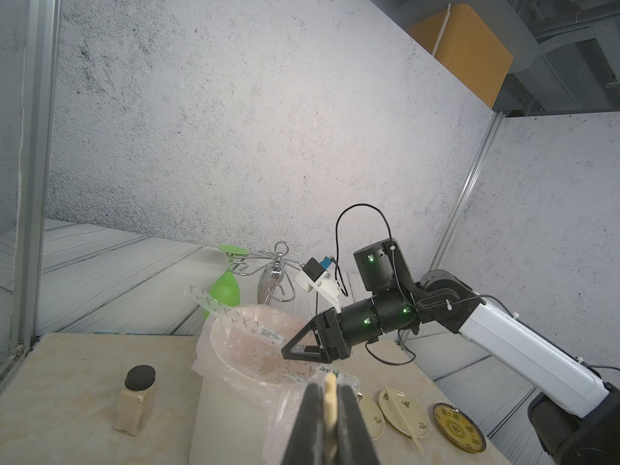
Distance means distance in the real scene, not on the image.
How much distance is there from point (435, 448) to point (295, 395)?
1.810 feet

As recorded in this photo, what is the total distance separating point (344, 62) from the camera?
68.6 cm

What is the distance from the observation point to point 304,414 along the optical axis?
7.4cm

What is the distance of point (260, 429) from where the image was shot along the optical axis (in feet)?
1.056

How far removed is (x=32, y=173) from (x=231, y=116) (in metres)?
0.374

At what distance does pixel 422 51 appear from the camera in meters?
0.756

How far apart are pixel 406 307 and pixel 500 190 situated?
0.808 metres

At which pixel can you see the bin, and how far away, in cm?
(229, 419), 34.6 cm

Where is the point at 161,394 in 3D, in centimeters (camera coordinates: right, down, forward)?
(-30.8, 31.5, 53.7)

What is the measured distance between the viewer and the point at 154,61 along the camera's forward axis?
1.813 ft

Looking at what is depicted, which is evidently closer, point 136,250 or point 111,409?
point 111,409

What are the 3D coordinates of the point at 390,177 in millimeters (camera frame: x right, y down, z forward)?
(269, -167, 857)

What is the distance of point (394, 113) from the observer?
78.6 centimetres

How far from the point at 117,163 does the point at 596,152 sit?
121.4 centimetres

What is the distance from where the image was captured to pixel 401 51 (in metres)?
0.732

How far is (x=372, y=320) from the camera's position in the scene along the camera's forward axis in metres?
0.360

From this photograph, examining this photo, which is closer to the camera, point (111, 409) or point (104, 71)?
point (111, 409)
